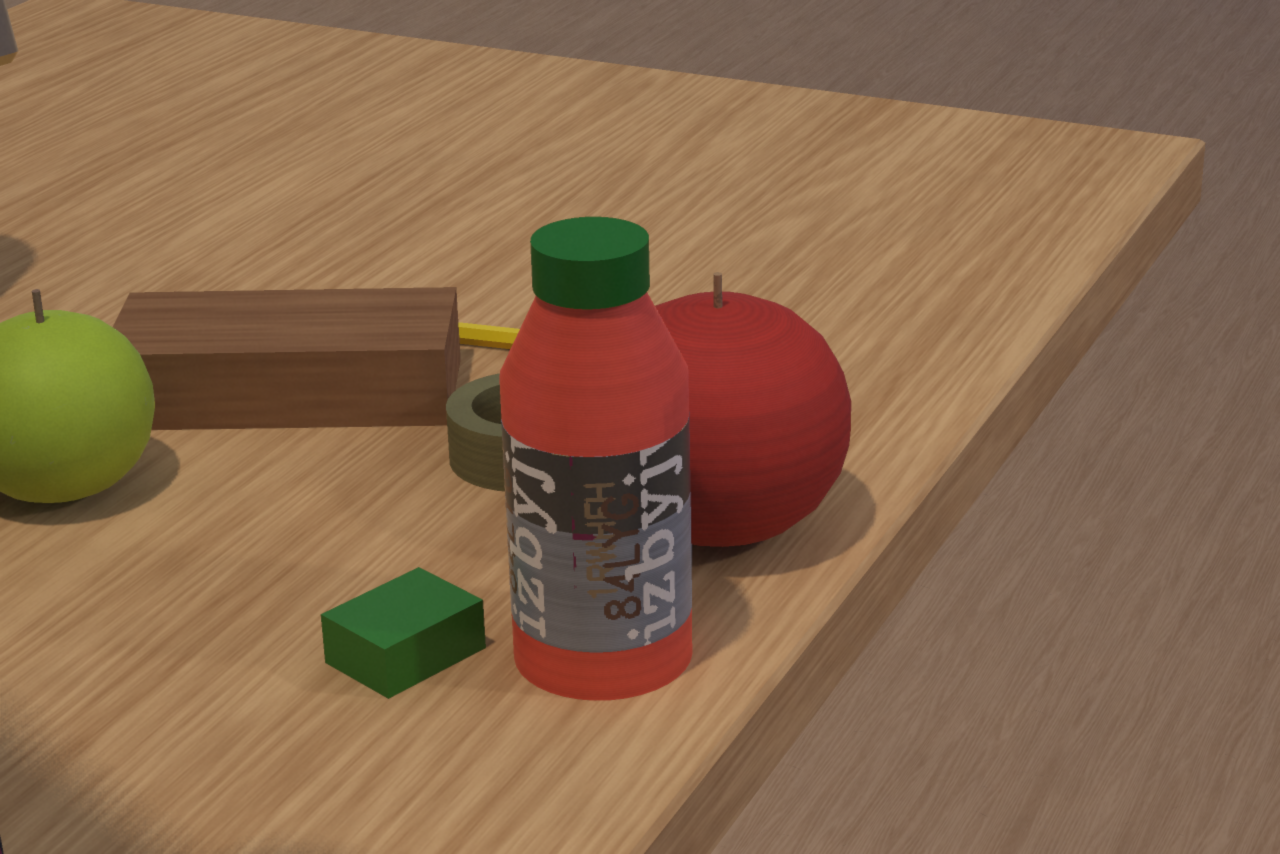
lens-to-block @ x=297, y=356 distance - 78.4 cm
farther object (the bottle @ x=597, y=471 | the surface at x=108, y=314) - the surface at x=108, y=314
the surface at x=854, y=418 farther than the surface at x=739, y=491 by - 11.2 cm
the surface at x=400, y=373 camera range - 78.6 cm
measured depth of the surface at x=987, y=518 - 255.0 cm
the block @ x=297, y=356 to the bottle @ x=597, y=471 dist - 20.0 cm
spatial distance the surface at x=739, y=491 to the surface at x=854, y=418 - 12.2 cm
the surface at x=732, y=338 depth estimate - 68.4 cm
